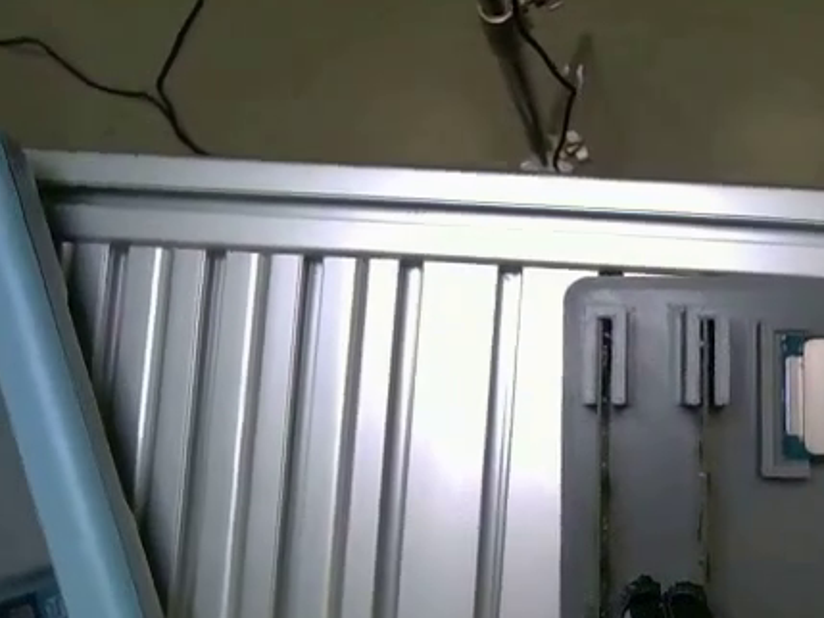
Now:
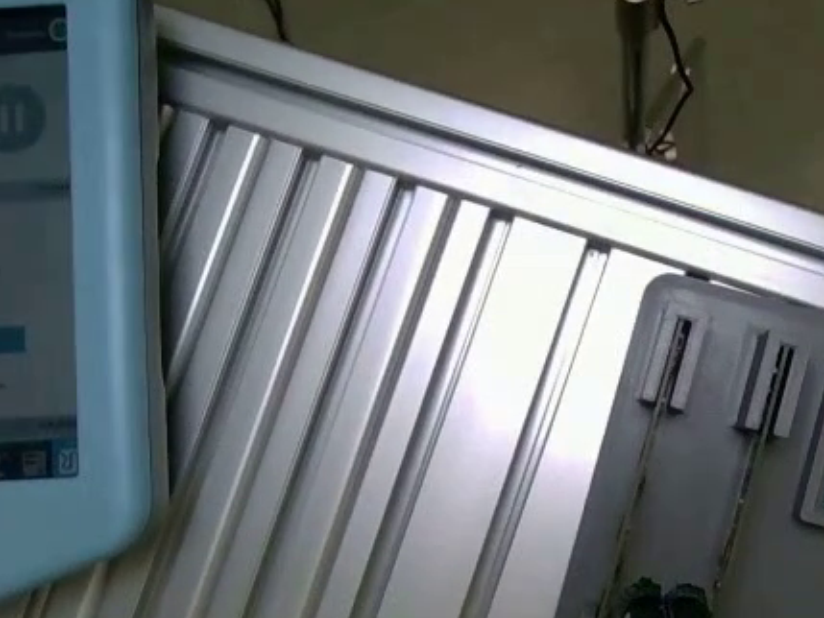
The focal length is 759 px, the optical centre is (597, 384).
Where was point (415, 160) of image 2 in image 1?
[317, 233]
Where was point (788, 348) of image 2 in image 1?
[707, 319]
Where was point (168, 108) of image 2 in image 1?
[67, 245]
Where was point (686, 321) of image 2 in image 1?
[606, 319]
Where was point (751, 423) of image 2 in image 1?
[692, 399]
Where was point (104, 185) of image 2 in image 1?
[20, 336]
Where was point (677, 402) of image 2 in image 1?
[616, 397]
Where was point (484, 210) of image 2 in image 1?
[394, 263]
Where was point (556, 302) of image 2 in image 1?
[484, 332]
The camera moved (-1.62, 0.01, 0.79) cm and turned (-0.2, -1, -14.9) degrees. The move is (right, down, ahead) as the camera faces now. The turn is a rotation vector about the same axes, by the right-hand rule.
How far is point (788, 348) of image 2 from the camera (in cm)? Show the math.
In image 1: (707, 319)
Lens distortion: small
With the camera's turn undone = (707, 319) rotated by (0.2, 1, 14.9) degrees = (734, 348)
Shift in x = 734 − 788 = -54 px
Pixels from centre = 734 − 597 = 137 px
Depth = (focal length × move right − pixels from centre × move ahead) ÷ shift = (759 × (-1.62) − 137 × 0.79) ÷ (-54) = (-1229.58 − 108.23) ÷ (-54) = -1337.81 ÷ (-54) = 24.8 cm
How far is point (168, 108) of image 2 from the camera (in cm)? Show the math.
In image 1: (67, 245)
Lens distortion: too large to triangulate
Estimated depth ≈ 29.4 cm
